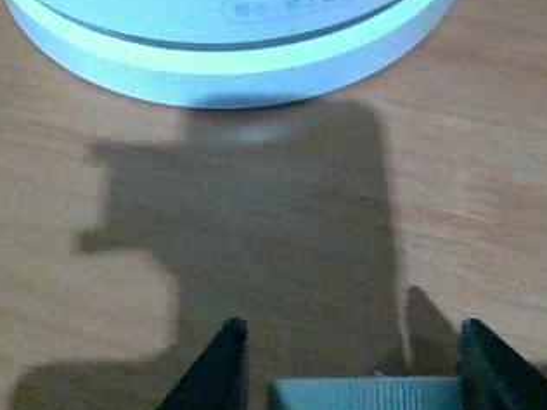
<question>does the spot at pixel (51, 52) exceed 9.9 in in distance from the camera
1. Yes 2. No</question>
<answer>2</answer>
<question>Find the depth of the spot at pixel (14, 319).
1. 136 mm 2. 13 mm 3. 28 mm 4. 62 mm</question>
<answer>1</answer>
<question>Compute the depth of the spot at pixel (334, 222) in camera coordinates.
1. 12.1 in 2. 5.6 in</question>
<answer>2</answer>
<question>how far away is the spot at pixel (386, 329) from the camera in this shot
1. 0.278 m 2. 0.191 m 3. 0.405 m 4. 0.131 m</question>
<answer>4</answer>
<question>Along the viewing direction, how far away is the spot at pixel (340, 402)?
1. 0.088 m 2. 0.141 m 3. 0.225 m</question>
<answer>1</answer>
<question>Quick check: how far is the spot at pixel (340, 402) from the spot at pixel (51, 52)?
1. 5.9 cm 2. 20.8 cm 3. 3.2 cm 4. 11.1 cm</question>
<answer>4</answer>
